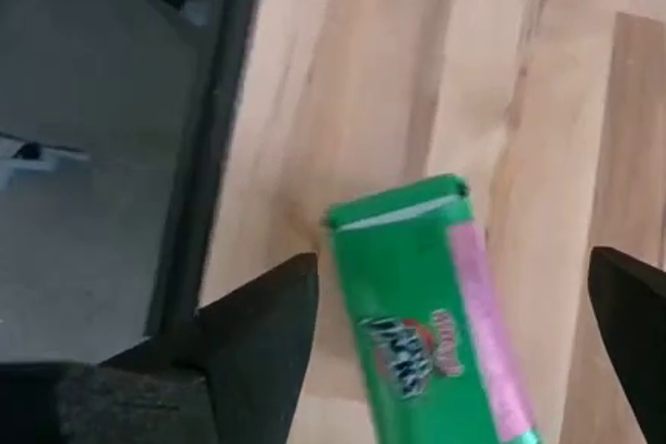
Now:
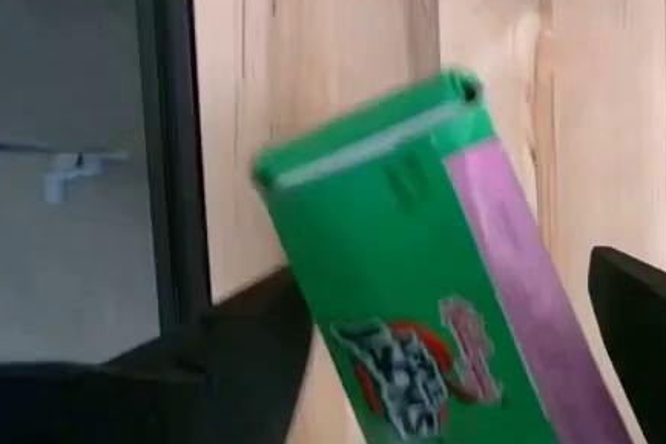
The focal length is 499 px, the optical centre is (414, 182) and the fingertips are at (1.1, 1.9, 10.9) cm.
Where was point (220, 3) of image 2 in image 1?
[267, 65]
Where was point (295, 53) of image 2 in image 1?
[319, 115]
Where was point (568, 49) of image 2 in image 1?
[526, 160]
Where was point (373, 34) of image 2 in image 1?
[382, 117]
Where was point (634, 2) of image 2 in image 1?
[578, 136]
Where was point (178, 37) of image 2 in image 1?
[227, 83]
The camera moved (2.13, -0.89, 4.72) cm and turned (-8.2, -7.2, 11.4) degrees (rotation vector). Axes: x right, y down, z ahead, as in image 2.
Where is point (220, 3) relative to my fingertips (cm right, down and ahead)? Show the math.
Same point in image 1: (267, 65)
Lens distortion: small
Corrected for the turn = (267, 65) rotated by (8.2, 7.2, -11.4) degrees = (301, 18)
Disparity in x = 301 - 220 = 81 px
Pixels from centre = 301 - 414 = -113 px
Depth = (focal length × move right - pixels from centre × move ahead) / disparity = (499 × 2.13 - (-113) × 4.72) / 81 = (1062.87 - (-533.36)) / 81 = 1596.23 / 81 = 19.7 cm
Right of the camera = (x - centre x) × depth / focal length = (220 - 414) × 19.7 / 499 = -7.7 cm
Down from the camera = (y - centre y) × depth / focal length = (3 - 182) × 19.7 / 499 = -7.1 cm
From the fingertips = (right, down, depth) - fingertips = (-7.7, -7.1, 19.7) - (1.1, 1.9, 10.9) = (-8.8, -9.0, 8.8) cm
Between the fingers? no
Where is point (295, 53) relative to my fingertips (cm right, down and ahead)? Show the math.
Same point in image 1: (319, 115)
Lens distortion: small
Corrected for the turn = (319, 115) rotated by (8.2, 7.2, -11.4) degrees = (362, 57)
Disparity in x = 362 - 295 = 67 px
Pixels from centre = 362 - 414 = -52 px
Depth = (focal length × move right - pixels from centre × move ahead) / disparity = (499 × 2.13 - (-52) × 4.72) / 67 = (1062.87 - (-245.44)) / 67 = 1308.31 / 67 = 19.5 cm
Right of the camera = (x - centre x) × depth / focal length = (295 - 414) × 19.5 / 499 = -4.7 cm
Down from the camera = (y - centre y) × depth / focal length = (53 - 182) × 19.5 / 499 = -5.0 cm
From the fingertips = (right, down, depth) - fingertips = (-4.7, -5.0, 19.5) - (1.1, 1.9, 10.9) = (-5.8, -6.9, 8.6) cm
Between the fingers? no
